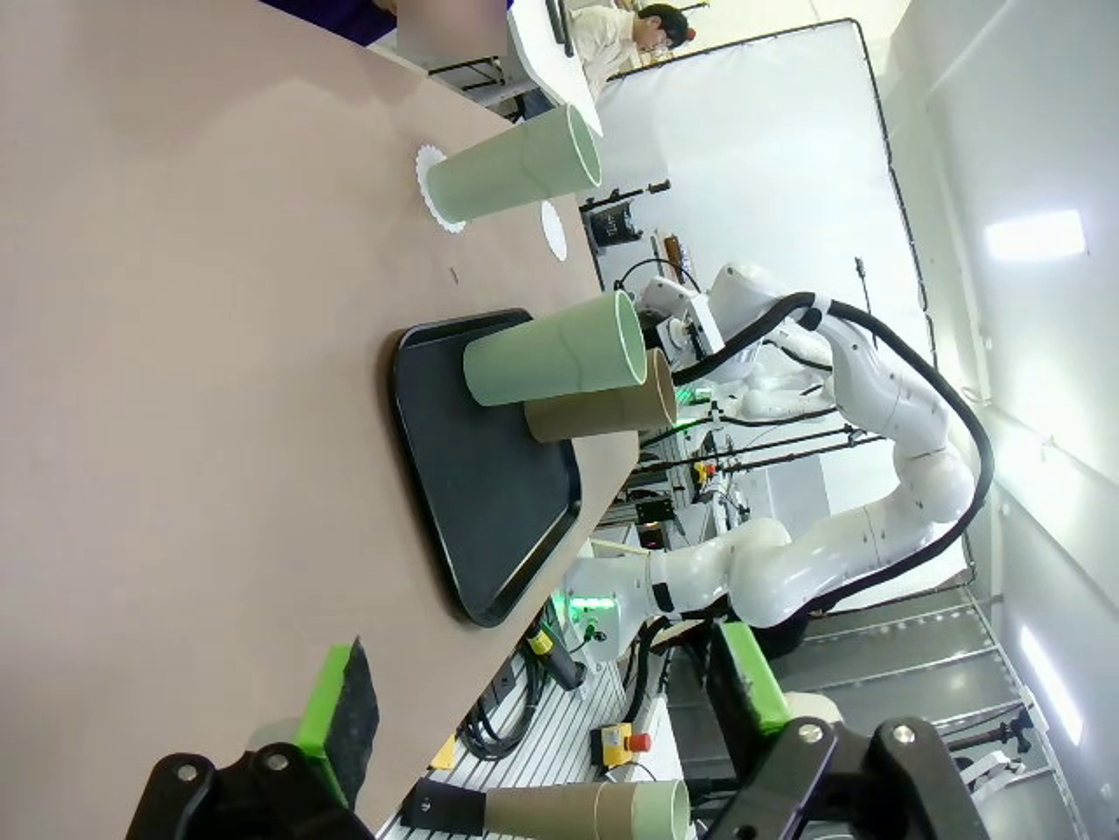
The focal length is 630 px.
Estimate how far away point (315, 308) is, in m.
0.41
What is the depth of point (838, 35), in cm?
281.7
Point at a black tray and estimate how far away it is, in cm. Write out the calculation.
Location: (499, 494)
Endpoints: (446, 322), (531, 581)
Span in the image = √((531 - 446)² + (581 - 322)²) = 273 px
Physical span ≈ 26.5 cm
Distance = focal length · physical span / span in the image = 630 · 26.5 / 273 = 61.2 cm
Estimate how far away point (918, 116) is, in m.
3.23
